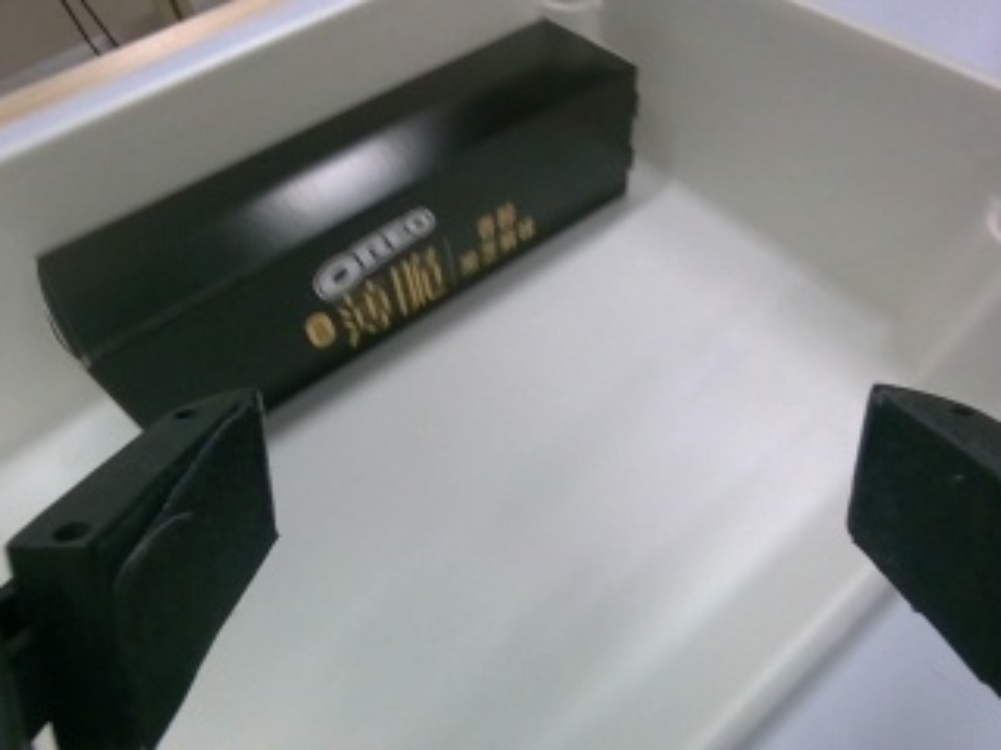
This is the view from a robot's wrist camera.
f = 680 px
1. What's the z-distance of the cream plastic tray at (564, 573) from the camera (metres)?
The cream plastic tray at (564, 573) sits about 0.184 m away.
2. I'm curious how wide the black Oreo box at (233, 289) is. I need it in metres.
Best guess: 0.066 m.
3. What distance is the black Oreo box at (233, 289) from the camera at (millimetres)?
178 mm, roughly.
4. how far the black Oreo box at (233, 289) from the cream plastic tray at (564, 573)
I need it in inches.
Approximately 4.6 in.
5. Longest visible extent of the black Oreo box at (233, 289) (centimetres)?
It's 18.5 cm long.
